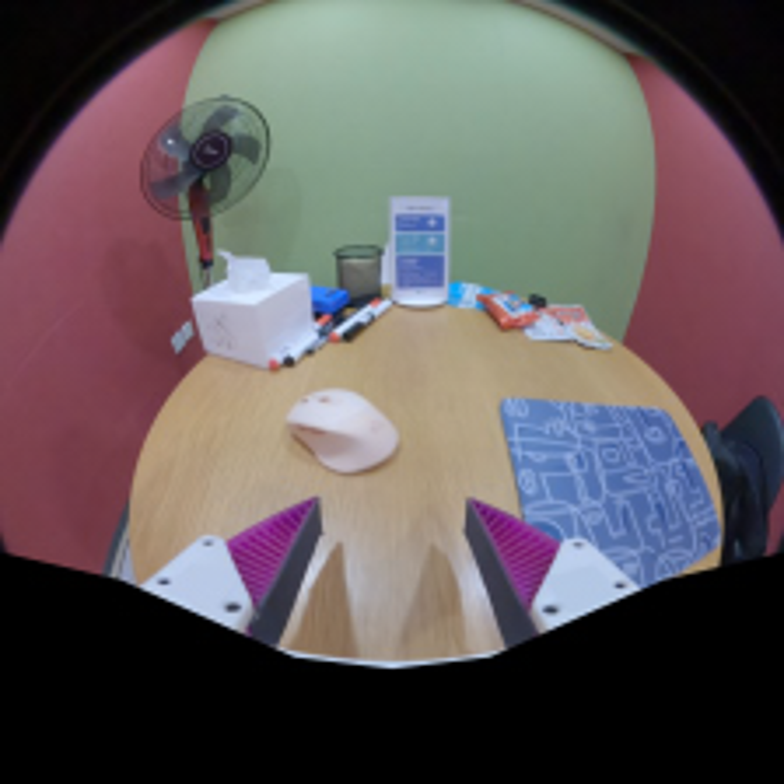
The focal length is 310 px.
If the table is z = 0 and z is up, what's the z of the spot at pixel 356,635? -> Approximately 0.0 inches
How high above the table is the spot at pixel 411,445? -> Approximately 0.0 inches
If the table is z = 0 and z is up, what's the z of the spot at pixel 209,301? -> Approximately 3.6 inches
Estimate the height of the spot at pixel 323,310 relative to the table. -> Approximately 0.9 inches
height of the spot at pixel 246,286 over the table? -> Approximately 4.1 inches
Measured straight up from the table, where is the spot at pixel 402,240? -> Approximately 4.8 inches
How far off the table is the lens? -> Approximately 8.6 inches
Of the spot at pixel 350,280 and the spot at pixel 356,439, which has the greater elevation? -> The spot at pixel 350,280
